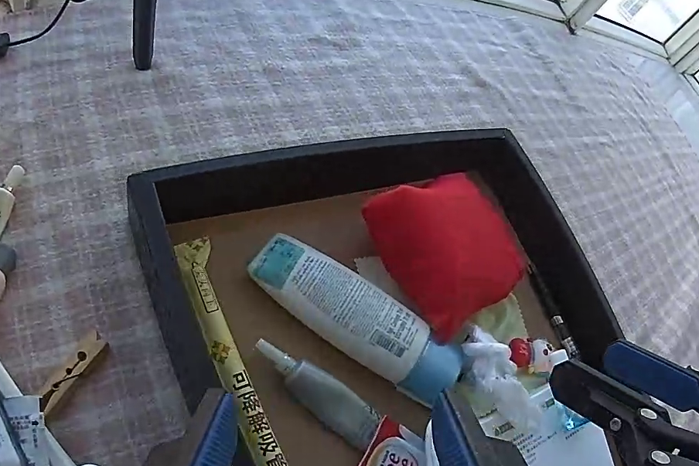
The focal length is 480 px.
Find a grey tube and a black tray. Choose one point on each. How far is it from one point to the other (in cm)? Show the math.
Grey tube: at (329, 403), depth ≈ 25.8 cm
Black tray: at (144, 246), depth ≈ 23.8 cm
Difference across the image ≈ 13.1 cm
Depth difference = 25.8 - 23.8 = 2.0 cm
Total distance = √(difference across the image² + depth difference²) = √(13.1² + 2.0²) = 13.3 cm
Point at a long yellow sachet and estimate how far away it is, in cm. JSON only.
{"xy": [257, 430], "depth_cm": 23.9}
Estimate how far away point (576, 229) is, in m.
0.445
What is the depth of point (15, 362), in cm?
21.2
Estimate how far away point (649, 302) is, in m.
0.453
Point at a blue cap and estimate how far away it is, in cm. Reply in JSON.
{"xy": [432, 373], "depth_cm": 27.1}
